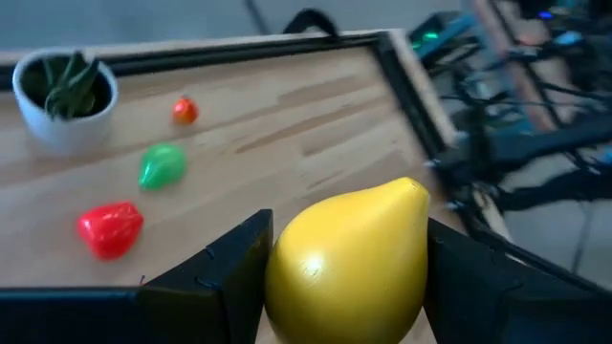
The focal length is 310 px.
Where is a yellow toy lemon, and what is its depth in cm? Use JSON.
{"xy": [346, 260], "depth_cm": 7.7}
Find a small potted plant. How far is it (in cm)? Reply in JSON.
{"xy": [65, 96], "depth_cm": 26.7}
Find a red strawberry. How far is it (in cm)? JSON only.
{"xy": [109, 227], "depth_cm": 30.1}
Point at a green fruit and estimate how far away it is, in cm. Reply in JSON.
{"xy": [162, 164], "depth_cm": 35.6}
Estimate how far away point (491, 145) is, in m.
0.631
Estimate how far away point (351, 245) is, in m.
0.078
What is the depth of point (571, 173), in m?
2.206
